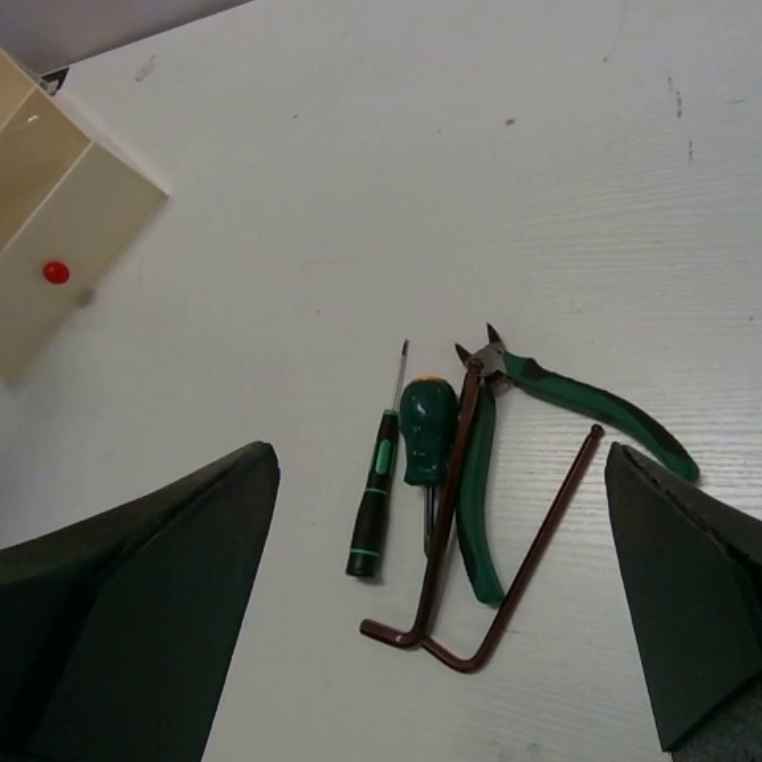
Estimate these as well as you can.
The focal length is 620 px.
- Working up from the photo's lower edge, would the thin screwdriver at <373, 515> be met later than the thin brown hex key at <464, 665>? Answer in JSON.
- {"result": "yes"}
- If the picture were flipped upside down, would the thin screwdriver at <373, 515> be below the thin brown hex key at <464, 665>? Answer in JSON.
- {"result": "yes"}
